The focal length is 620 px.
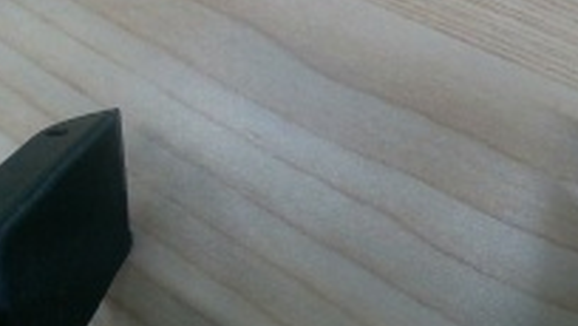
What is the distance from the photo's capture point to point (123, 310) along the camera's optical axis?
0.328 ft

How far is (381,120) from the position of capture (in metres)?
0.112

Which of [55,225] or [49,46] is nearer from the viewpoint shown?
[55,225]

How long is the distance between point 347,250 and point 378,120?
2.5cm

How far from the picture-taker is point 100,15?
0.406 feet

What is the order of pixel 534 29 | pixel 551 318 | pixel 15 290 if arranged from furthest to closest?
1. pixel 534 29
2. pixel 551 318
3. pixel 15 290

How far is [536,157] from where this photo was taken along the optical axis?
0.108 m

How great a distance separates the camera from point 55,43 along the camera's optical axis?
4.76 inches

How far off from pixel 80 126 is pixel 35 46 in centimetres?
4.7

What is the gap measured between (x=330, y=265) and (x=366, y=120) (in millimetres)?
28

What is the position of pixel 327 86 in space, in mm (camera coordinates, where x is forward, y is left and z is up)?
(116, -7, 15)

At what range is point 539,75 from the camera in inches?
4.54

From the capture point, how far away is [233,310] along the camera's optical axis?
0.099 metres

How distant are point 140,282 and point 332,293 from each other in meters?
0.031

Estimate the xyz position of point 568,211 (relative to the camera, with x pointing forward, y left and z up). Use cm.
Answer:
(10.4, -4.8, -0.8)

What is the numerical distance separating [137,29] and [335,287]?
0.209 feet

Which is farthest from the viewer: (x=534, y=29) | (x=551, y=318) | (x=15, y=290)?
(x=534, y=29)

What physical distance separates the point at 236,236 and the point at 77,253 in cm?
3.2

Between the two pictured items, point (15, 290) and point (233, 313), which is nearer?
point (15, 290)

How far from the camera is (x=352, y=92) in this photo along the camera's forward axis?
0.115 m

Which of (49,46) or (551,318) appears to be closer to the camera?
(551,318)

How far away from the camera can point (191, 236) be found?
104 mm

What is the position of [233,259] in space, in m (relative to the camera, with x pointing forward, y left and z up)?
(0.103, 0.009, -0.016)
